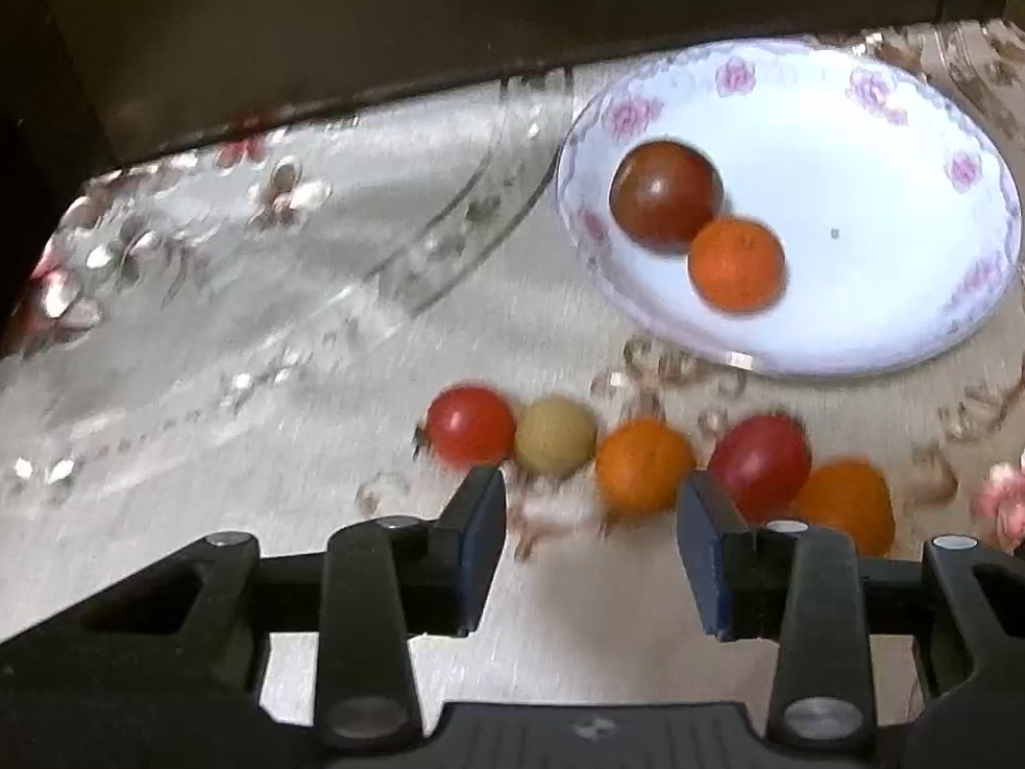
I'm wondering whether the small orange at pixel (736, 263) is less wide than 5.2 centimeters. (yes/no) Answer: yes
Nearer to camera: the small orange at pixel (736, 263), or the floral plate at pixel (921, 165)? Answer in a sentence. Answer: The small orange is nearer the lens.
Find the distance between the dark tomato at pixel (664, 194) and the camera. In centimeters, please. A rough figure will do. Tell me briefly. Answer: Around 27 centimeters.
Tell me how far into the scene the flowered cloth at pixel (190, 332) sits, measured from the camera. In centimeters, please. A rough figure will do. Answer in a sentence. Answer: The flowered cloth at pixel (190, 332) sits about 29 centimeters away.
